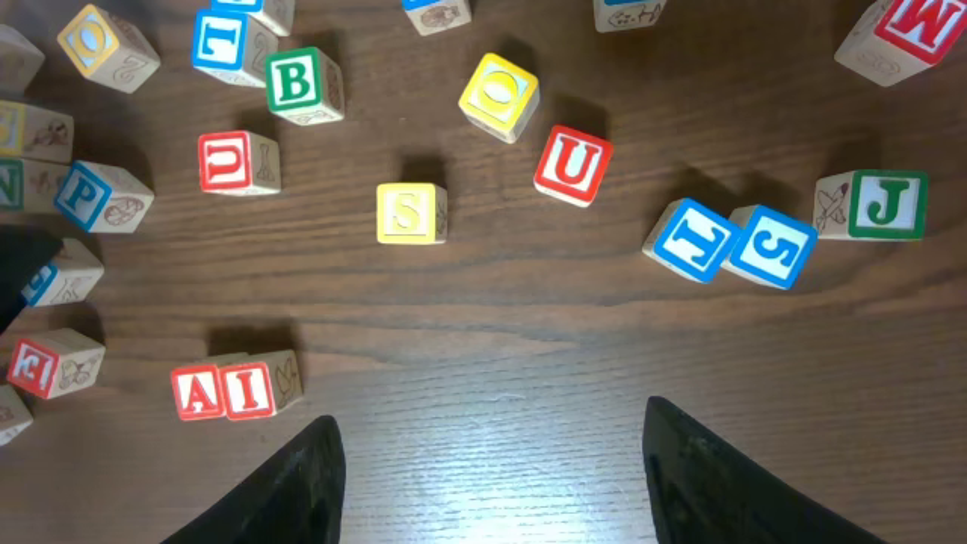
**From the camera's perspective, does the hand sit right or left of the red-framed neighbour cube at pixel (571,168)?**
left

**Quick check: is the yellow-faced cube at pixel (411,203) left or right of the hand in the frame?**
left

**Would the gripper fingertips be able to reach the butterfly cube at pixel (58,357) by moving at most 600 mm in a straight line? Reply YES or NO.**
YES

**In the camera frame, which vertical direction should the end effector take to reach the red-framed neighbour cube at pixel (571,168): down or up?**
up

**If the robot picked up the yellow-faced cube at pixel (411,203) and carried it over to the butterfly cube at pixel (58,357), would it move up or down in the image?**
down

